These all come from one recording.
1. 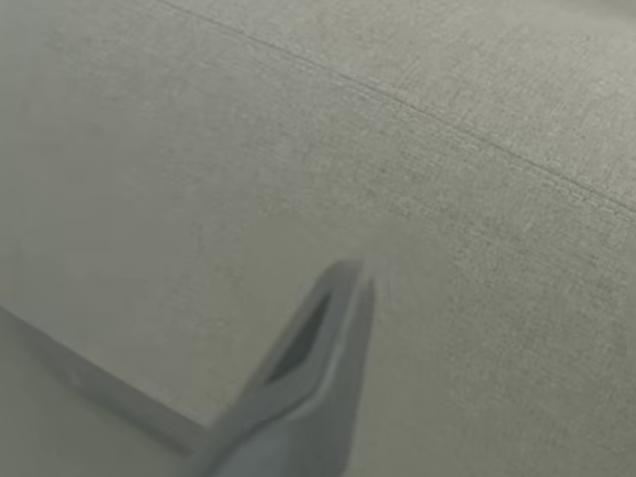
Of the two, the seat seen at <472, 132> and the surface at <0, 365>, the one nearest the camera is the seat seen at <472, 132>.
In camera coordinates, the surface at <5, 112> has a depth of 42.5 cm.
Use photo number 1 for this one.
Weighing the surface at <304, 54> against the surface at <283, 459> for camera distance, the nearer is the surface at <283, 459>.
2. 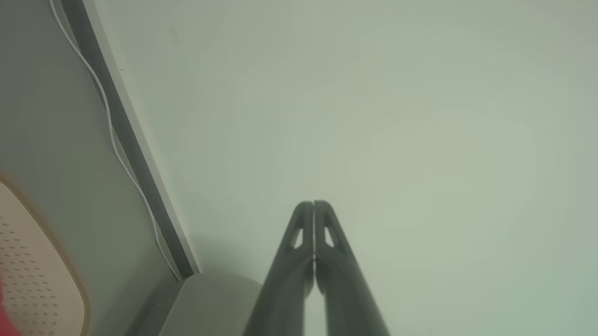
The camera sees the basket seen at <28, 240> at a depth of 37.0 cm.
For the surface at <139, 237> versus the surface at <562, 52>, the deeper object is the surface at <139, 237>.
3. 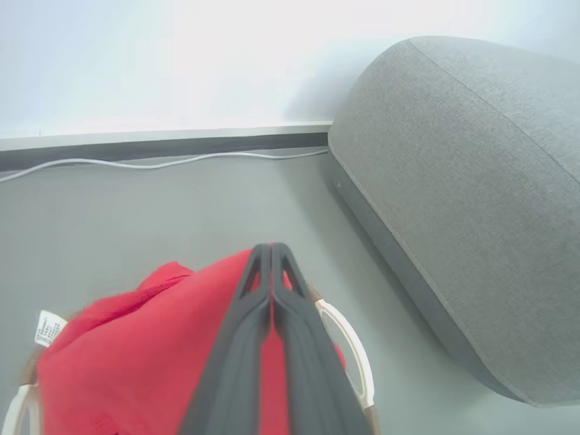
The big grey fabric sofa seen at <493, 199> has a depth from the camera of 36.3 cm.
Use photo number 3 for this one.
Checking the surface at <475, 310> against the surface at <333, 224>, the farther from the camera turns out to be the surface at <333, 224>.
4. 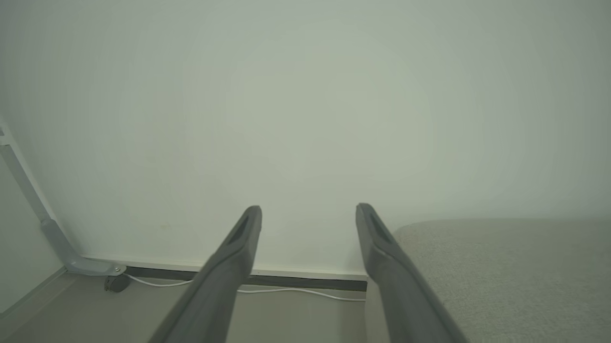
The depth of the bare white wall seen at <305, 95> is 47.5 cm.
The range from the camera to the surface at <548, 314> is 21.9 cm.
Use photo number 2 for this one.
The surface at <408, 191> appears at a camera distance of 70.4 cm.
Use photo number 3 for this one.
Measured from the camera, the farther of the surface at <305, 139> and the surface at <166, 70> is the surface at <305, 139>.
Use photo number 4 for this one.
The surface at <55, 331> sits 60.8 cm from the camera.
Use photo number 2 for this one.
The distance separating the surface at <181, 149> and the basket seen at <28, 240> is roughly 39.0 cm.
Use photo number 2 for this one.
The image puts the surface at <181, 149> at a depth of 73.0 cm.
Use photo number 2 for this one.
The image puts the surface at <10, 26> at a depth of 48.8 cm.
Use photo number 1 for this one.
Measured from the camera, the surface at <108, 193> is 39.7 cm away.
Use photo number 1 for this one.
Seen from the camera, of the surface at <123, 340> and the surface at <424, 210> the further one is the surface at <123, 340>.
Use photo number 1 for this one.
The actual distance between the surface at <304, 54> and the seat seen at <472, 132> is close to 8.6 cm.
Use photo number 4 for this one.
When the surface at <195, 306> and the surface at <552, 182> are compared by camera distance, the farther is the surface at <552, 182>.
